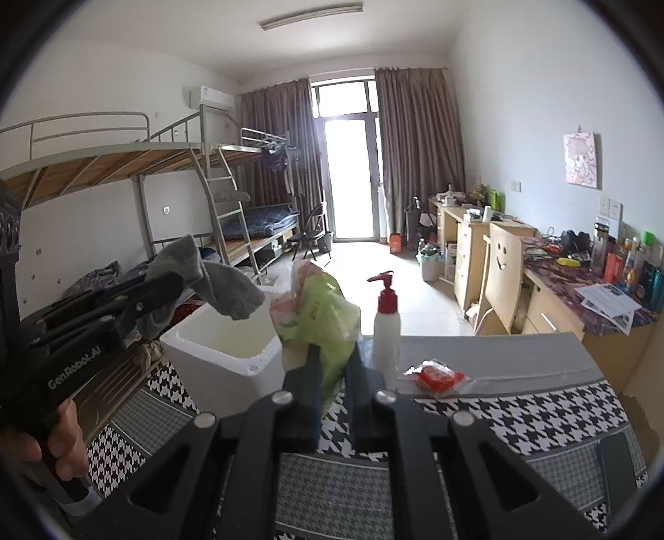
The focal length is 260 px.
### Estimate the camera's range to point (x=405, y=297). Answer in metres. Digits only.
2.255

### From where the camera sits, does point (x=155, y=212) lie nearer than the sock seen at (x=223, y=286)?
No

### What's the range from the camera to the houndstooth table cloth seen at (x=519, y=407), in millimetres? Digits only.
283

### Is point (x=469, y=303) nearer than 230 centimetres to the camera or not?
Yes

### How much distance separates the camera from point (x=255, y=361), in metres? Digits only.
0.229

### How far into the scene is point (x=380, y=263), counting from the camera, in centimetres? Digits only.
304.8

